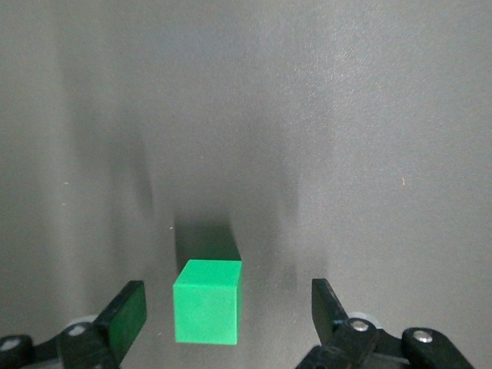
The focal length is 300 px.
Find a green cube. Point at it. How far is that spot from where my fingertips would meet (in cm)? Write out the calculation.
Where the fingertips would meet: at (229, 300), depth ≈ 16.4 cm
Green cube: at (207, 288), depth ≈ 16.0 cm
Forward = object depth - fingertip depth = 16.0 - 16.4 = -0.4 cm
Right of the fingertips ≈ -1.1 cm
Down from the fingertips ≈ -0.8 cm
Total distance = sqrt(forward^2 + right^2 + down^2) = sqrt((-0.4)^2 + (-1.1)^2 + (-0.8)^2) = 1.4 cm
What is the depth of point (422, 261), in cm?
18.6
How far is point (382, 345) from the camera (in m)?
0.101
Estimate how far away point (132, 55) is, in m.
0.174
